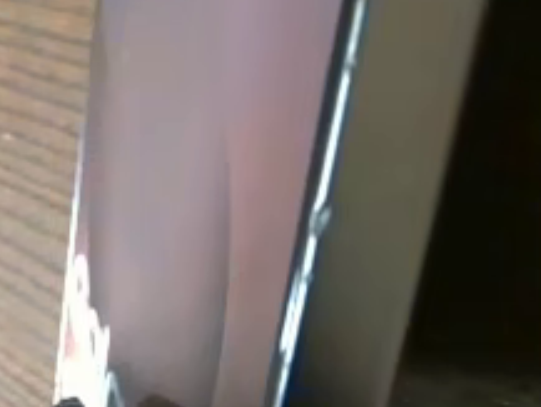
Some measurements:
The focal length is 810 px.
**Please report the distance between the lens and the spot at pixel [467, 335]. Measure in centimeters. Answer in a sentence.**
The z-distance from the camera to the spot at pixel [467, 335] is 9.5 centimeters.

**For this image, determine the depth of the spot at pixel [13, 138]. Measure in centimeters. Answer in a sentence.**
The picture puts the spot at pixel [13, 138] at a depth of 14.0 centimeters.

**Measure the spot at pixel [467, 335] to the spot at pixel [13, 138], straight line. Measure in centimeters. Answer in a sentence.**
In the real scene, the spot at pixel [467, 335] and the spot at pixel [13, 138] are separated by 8.6 centimeters, point to point.

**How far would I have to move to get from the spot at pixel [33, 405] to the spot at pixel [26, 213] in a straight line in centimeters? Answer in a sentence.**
A straight line from the spot at pixel [33, 405] to the spot at pixel [26, 213] would be 3.8 centimeters long.

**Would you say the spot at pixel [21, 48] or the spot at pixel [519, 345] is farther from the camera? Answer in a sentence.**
Checking the spot at pixel [21, 48] against the spot at pixel [519, 345], the farther from the camera turns out to be the spot at pixel [21, 48].

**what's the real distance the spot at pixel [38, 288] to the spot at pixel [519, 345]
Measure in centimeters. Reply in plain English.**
Straight-line distance, the spot at pixel [38, 288] to the spot at pixel [519, 345]: 8.6 centimeters.

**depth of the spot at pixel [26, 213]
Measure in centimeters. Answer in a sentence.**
Looking through the camera, the spot at pixel [26, 213] is about 14.1 centimeters away.

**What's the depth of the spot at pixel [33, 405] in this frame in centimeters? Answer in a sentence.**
The camera's distance to the spot at pixel [33, 405] comes out to 15.0 centimeters.

